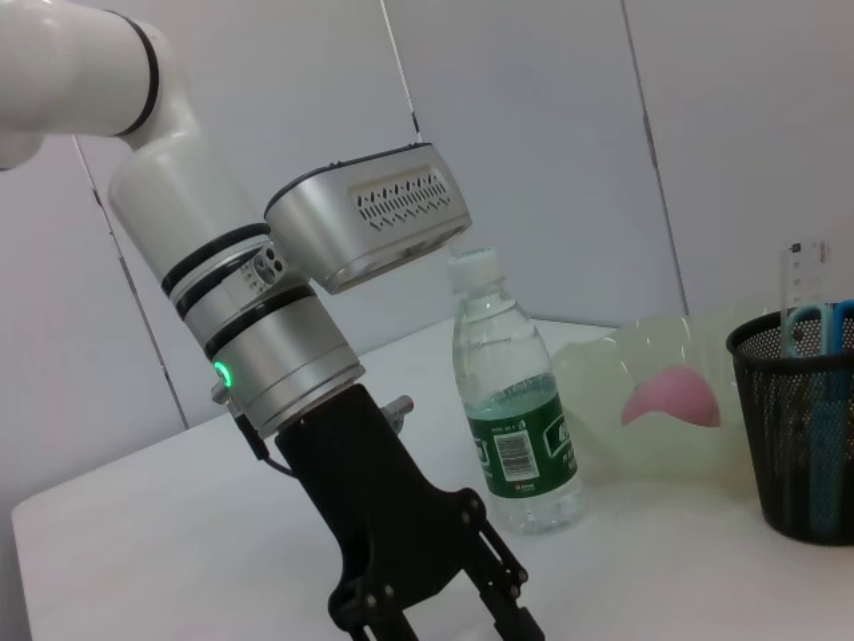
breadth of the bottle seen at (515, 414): 59mm
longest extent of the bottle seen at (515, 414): 178mm
